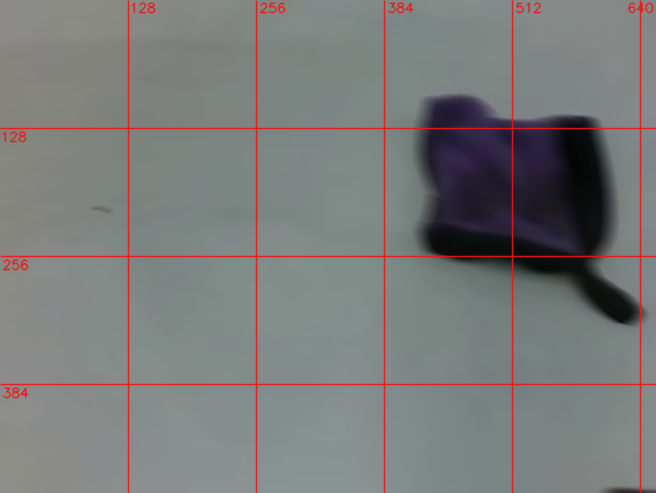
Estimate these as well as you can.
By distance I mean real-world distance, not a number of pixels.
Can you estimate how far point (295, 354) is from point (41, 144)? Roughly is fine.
about 9 inches

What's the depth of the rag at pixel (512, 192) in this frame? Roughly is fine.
about 22 inches

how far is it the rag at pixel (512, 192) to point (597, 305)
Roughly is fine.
about 3 inches

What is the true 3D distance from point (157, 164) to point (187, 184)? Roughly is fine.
about 1 inch

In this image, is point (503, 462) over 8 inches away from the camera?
yes

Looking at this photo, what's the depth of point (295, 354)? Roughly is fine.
about 21 inches

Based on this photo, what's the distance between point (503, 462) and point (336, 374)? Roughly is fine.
about 4 inches

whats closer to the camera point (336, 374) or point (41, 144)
point (336, 374)

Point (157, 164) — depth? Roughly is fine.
about 24 inches

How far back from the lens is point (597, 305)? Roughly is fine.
about 21 inches

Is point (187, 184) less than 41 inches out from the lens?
yes

